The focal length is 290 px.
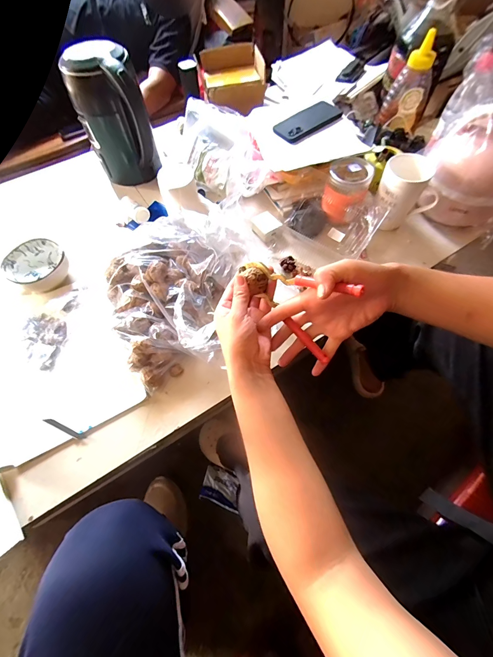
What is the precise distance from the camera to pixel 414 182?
20.49 inches

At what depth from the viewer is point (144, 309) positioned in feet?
1.542

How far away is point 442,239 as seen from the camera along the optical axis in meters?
0.617

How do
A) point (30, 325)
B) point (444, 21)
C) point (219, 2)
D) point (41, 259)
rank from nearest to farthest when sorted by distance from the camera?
1. point (30, 325)
2. point (41, 259)
3. point (444, 21)
4. point (219, 2)

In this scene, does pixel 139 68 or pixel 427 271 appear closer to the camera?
pixel 427 271

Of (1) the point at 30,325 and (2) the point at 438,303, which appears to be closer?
(2) the point at 438,303

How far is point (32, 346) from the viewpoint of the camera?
47.9 centimetres

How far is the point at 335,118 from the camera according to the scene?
0.684 meters

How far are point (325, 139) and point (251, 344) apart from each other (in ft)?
1.786

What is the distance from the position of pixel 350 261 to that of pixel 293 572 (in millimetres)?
308

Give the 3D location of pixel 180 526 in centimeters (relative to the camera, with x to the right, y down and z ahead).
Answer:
(-15.5, 46.2, 68.3)

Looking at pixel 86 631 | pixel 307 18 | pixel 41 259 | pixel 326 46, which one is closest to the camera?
pixel 86 631

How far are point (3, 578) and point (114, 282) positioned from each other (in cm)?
78.1

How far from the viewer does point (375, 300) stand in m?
0.337

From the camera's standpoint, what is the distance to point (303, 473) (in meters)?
0.305

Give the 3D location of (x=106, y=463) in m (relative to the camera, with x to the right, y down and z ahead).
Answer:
(-0.204, 0.195, 0.419)

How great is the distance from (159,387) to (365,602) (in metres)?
0.354

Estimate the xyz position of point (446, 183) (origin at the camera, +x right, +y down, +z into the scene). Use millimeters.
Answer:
(382, -278, 553)

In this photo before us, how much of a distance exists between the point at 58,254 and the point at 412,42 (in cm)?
89.2

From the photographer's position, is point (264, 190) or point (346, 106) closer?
point (264, 190)

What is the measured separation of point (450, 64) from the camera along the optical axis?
3.822ft

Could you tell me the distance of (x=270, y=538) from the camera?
0.968 ft

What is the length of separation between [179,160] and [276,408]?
2.094ft
